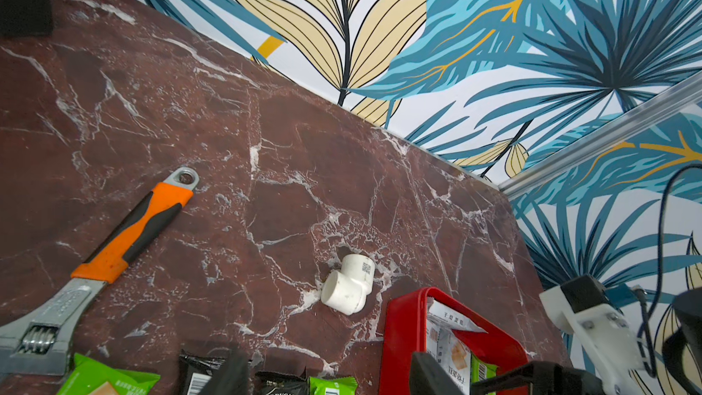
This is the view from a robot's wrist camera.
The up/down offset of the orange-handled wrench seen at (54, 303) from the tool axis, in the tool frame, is 5.0 centimetres down.
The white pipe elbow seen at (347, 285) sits 19.7 centimetres from the gripper's fingertips.
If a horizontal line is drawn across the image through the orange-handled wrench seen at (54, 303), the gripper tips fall below it.
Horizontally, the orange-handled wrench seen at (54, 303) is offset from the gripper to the left.
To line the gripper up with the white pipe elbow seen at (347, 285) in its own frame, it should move 2.0 centimetres right and 11.2 centimetres down.
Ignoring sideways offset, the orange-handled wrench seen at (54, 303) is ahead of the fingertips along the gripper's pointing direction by 7.6 centimetres.
